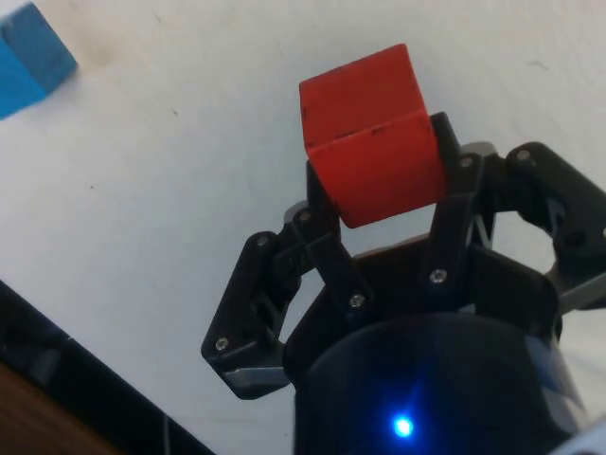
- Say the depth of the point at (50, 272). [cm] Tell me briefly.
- Approximately 57.1 centimeters.
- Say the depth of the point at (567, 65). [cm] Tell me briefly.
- Approximately 38.2 centimeters.
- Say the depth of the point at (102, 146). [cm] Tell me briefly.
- Approximately 46.3 centimeters.
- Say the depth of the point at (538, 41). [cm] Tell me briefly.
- Approximately 37.3 centimeters.
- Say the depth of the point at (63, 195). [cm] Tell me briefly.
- Approximately 50.3 centimeters.
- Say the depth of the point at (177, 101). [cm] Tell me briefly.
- Approximately 42.9 centimeters.
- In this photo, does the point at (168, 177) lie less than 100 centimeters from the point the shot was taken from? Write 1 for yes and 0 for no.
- 1
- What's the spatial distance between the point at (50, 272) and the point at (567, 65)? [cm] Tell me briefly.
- Approximately 48.6 centimeters.
